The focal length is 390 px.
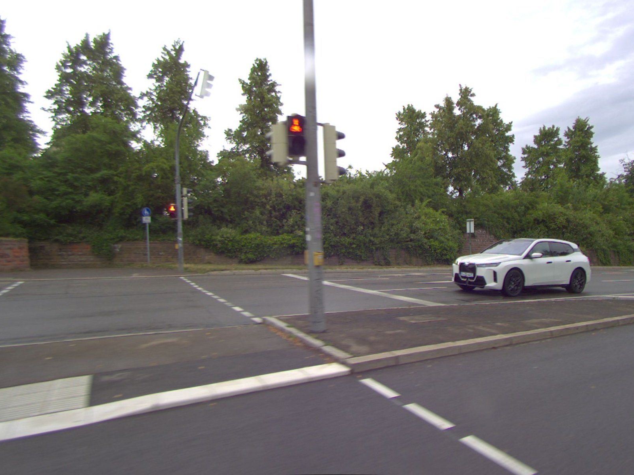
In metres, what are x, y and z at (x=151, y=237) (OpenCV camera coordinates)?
(-8.61, -0.01, 20.90)

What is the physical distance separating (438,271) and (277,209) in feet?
30.5

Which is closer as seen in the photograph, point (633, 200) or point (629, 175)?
point (633, 200)

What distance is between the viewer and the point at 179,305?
8.26 meters

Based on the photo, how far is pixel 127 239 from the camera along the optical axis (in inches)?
822

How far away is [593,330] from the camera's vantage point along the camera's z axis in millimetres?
6365

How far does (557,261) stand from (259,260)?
544 inches

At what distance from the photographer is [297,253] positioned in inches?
841

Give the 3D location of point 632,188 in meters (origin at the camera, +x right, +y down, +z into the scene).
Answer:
(32.96, -4.92, 39.05)

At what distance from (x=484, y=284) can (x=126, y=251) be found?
17626mm

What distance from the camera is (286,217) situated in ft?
71.0

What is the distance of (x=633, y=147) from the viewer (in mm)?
39633

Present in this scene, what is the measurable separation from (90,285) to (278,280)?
5.53 m

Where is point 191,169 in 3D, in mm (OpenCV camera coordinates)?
(-6900, -3643, 22075)

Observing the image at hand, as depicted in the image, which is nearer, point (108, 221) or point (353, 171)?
point (108, 221)

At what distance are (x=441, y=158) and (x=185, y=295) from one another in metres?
25.2

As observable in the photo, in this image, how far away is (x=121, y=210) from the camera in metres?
21.0

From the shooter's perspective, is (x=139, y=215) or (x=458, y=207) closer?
(x=139, y=215)

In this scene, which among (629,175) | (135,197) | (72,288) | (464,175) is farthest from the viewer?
(629,175)

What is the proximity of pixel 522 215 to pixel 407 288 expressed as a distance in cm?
2344

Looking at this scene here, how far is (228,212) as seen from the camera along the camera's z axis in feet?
72.3

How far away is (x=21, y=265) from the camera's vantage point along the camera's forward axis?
16505 millimetres

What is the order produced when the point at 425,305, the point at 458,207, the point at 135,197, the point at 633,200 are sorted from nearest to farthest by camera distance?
the point at 425,305
the point at 135,197
the point at 458,207
the point at 633,200
